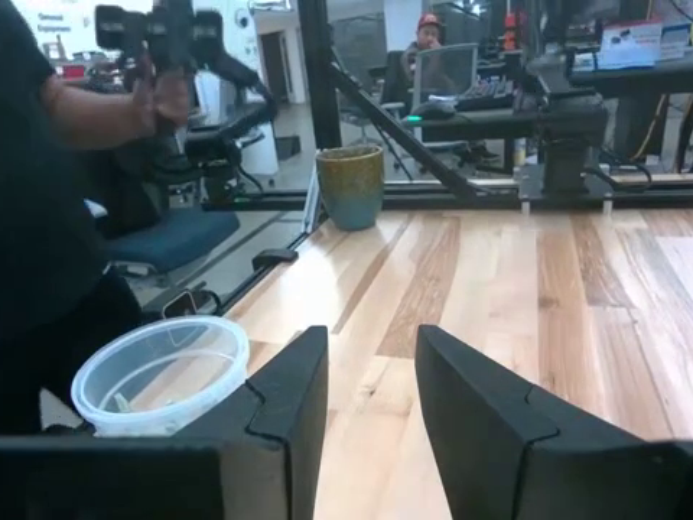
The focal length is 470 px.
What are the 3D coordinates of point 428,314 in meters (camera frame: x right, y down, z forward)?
(0.080, 0.054, 0.469)

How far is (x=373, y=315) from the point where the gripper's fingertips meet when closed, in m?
0.37

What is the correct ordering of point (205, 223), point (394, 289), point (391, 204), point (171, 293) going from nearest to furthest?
point (171, 293) < point (394, 289) < point (391, 204) < point (205, 223)

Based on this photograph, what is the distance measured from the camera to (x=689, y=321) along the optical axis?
414 millimetres

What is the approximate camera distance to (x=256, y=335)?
46.5 centimetres

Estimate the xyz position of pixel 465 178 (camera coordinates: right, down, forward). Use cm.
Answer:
(18.9, -13.0, 75.6)

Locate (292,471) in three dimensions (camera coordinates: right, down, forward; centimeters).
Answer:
(-0.7, 2.8, 6.3)

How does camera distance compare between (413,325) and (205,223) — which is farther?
(205,223)

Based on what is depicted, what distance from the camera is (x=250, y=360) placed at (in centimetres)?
42.8

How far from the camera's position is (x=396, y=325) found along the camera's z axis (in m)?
0.46

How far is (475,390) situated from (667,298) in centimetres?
47.5

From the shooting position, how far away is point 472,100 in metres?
1.33

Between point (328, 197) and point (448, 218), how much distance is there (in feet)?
0.61

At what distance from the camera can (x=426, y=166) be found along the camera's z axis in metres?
0.75

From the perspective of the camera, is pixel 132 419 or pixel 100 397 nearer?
pixel 132 419

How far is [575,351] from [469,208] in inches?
15.43

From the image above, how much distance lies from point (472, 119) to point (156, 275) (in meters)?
1.19

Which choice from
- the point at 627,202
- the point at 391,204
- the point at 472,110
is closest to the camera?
the point at 627,202

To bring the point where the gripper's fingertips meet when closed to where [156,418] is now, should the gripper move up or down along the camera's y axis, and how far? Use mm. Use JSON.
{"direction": "down", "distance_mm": 68}

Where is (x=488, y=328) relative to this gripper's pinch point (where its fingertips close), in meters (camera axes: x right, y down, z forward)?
(0.124, 0.044, 0.327)

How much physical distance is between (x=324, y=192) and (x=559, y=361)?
1.383 ft

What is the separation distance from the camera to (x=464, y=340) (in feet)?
1.39

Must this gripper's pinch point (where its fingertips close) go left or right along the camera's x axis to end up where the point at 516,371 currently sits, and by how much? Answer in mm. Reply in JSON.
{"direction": "right", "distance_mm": 128}

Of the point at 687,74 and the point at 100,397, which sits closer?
the point at 100,397

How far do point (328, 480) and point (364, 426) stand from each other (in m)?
0.05

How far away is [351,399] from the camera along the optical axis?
0.36m

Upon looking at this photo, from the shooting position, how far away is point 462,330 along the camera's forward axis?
1.437 feet
